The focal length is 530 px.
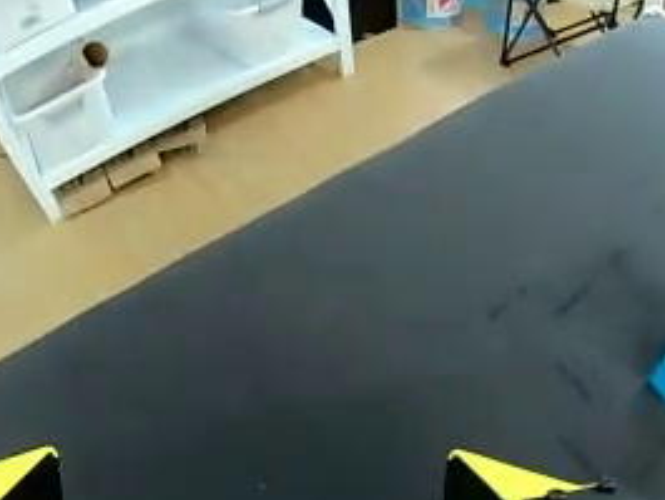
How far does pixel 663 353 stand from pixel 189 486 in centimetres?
35.5

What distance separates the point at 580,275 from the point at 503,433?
0.488 feet

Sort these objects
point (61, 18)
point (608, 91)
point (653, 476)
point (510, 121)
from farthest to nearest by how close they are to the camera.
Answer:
point (61, 18)
point (608, 91)
point (510, 121)
point (653, 476)

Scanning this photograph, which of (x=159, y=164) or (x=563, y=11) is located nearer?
(x=159, y=164)

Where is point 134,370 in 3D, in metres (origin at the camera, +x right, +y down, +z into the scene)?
(-0.142, 0.088, 0.357)

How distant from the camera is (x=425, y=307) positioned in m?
0.38

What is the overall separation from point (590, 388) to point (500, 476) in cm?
28.7

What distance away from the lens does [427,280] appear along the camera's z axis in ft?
1.30

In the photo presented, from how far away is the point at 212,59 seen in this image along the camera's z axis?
65.18 inches

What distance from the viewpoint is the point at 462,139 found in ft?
1.62

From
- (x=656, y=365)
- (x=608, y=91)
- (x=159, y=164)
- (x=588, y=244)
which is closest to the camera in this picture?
(x=656, y=365)

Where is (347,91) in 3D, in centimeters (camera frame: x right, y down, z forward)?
(6.2, -54.4, 177.3)

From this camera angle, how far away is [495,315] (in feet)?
1.22

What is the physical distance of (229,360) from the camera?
36.1 centimetres

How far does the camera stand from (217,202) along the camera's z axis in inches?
58.49

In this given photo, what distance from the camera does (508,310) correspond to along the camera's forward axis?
37.5cm

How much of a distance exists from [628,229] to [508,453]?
23.4 cm

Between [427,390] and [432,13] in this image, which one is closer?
[427,390]

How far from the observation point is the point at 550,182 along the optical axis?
0.45 metres

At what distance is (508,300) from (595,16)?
61.08 inches

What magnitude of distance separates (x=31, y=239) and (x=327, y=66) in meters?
1.20

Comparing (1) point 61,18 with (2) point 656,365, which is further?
(1) point 61,18

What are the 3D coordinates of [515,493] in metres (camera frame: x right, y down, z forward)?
(0.036, 0.044, 0.087)
